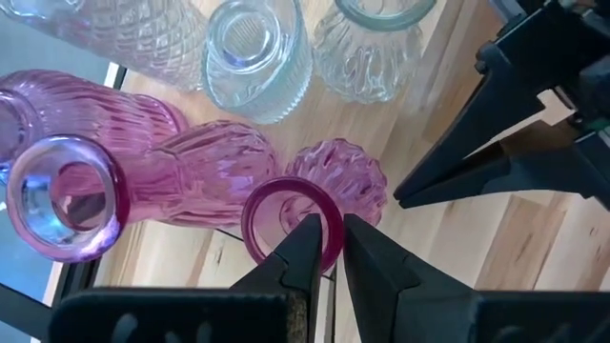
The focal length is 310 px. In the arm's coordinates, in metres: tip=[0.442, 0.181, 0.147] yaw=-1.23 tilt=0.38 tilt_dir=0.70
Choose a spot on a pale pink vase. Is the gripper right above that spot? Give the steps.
Pale pink vase: pixel (334, 186)
Where the gripper would land: (344, 196)
Gap right in the picture ≈ -0.003 m
Gap up in the picture ≈ 0.014 m
Picture right, in the arm's axes = (cos(yaw), sin(yaw)) = (cos(-1.23), sin(-1.23)) = (0.334, -0.942)
Picture up, in the arm's axes = (-sin(yaw), cos(yaw)) = (0.942, 0.334)
Move = gap right × picture right + gap up × picture up = -0.003 × (0.334, -0.942) + 0.014 × (0.942, 0.334) = (0.012, 0.008) m
Goal = tip + move = (0.442, 0.181) + (0.012, 0.008) = (0.454, 0.189) m
Length of the move = √(0.012² + 0.008²) = 0.014 m
Lined up (within 0.02 m)? 0.014 < 0.02, so yes
